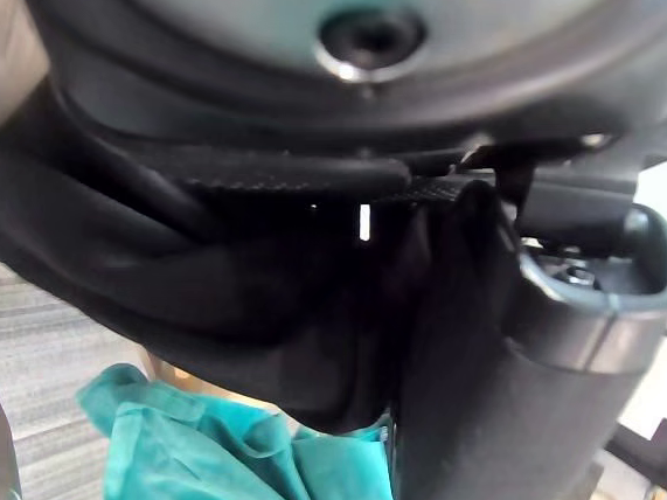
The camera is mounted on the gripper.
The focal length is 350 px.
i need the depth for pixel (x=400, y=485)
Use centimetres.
Around 7.9 centimetres
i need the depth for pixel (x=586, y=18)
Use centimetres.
Around 3.5 centimetres
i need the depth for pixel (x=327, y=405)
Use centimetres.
Around 8.4 centimetres
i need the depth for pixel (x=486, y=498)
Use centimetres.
Around 5.9 centimetres
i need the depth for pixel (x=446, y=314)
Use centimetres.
Around 5.8 centimetres
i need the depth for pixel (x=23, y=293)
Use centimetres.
Around 59.6 centimetres
